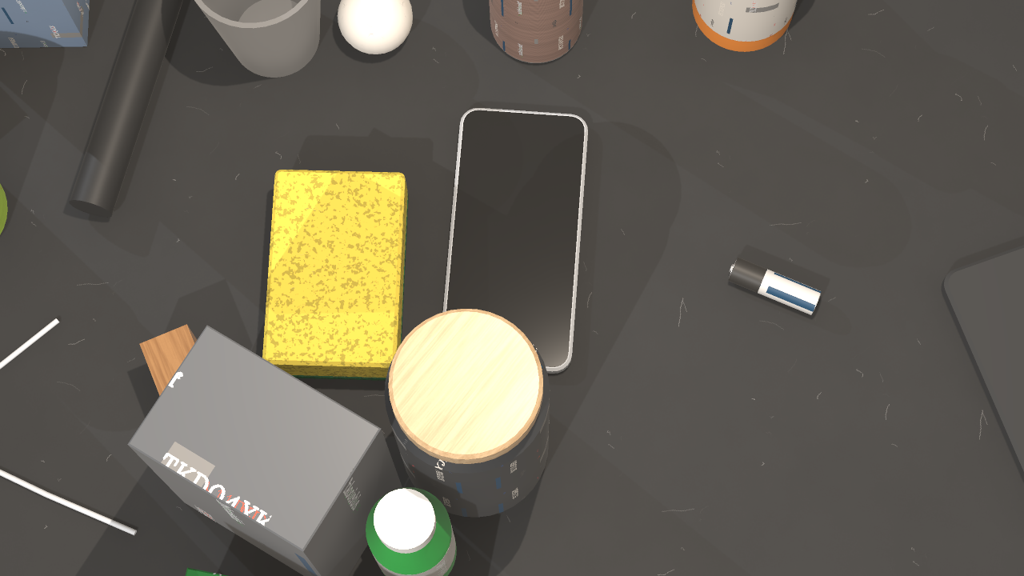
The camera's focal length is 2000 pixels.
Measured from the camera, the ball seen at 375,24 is 1120 millimeters away.
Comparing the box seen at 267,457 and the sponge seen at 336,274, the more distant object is the sponge.
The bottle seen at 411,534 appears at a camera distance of 974 millimeters.
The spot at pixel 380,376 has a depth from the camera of 1092 millimeters.
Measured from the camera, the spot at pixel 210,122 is 1146 millimeters away.
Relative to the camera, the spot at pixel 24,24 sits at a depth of 1128 millimeters.
